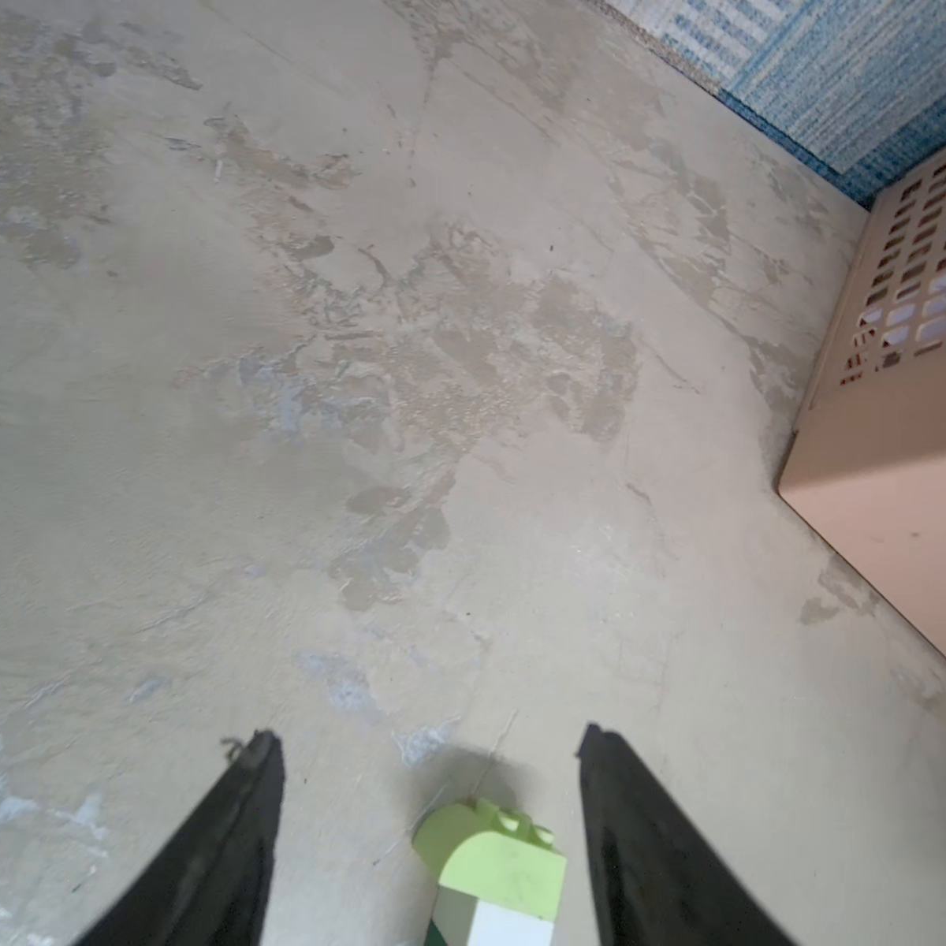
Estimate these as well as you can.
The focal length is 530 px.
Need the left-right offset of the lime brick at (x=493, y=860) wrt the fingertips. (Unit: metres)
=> 0.018 m right
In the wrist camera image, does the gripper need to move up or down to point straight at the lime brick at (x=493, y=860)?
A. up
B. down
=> B.
